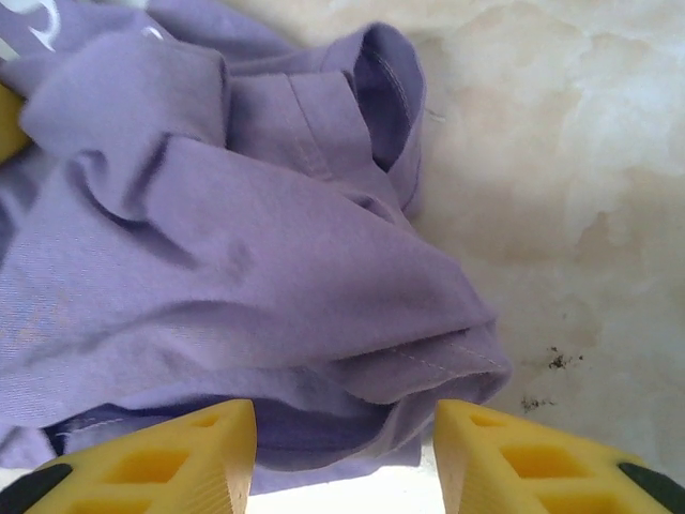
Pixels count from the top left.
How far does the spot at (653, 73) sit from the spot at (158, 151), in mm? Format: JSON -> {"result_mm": 161}
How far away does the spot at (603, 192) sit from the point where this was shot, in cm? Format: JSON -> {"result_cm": 14.1}
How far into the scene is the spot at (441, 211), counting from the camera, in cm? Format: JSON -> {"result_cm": 15.4}
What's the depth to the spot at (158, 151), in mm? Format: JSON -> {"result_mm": 109}
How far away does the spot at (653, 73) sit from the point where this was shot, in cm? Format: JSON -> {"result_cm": 14.2}
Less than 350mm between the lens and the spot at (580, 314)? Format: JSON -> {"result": true}
